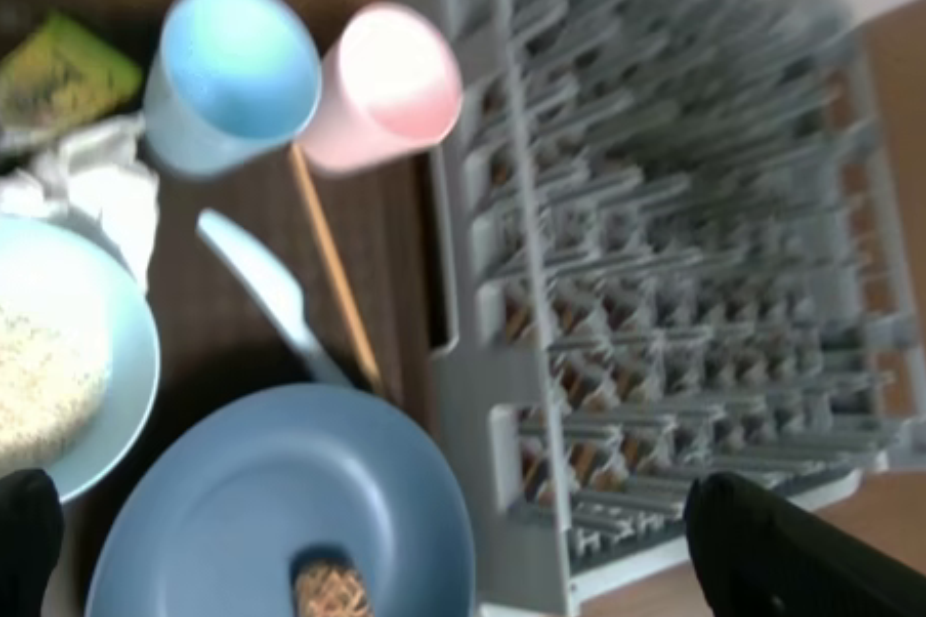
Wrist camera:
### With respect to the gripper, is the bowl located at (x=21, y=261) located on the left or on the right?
left

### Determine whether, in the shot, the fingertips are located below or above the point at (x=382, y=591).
Above

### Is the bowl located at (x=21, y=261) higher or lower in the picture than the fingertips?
Higher

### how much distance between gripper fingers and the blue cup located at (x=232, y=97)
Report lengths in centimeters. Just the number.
27.5

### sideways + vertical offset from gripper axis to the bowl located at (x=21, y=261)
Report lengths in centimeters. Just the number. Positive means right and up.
-15.3, -4.8

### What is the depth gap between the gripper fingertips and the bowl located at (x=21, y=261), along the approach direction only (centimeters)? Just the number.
18.5

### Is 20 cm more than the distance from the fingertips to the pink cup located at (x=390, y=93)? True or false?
False

